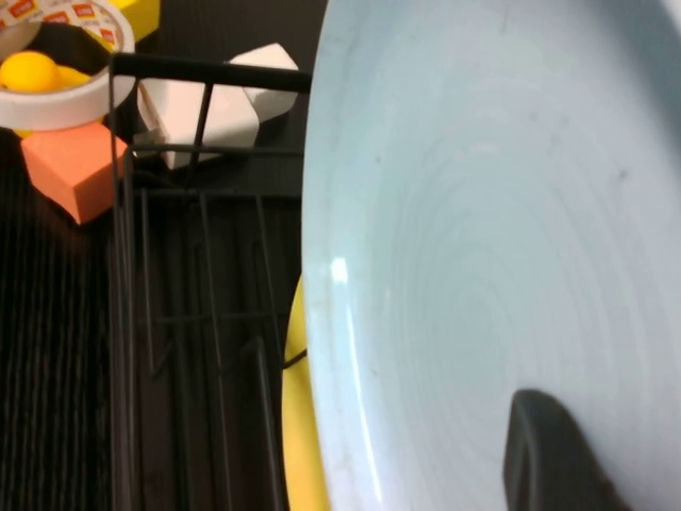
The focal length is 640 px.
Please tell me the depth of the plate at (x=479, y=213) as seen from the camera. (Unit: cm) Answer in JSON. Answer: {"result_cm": 15.2}
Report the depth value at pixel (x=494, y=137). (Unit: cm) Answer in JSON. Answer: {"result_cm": 14.1}
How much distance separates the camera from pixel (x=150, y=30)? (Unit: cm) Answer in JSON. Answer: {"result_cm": 39.7}
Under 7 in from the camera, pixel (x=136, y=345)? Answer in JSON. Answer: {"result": false}
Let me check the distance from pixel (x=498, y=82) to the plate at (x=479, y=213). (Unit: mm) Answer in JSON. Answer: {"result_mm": 31}
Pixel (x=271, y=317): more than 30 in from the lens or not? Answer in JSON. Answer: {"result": false}
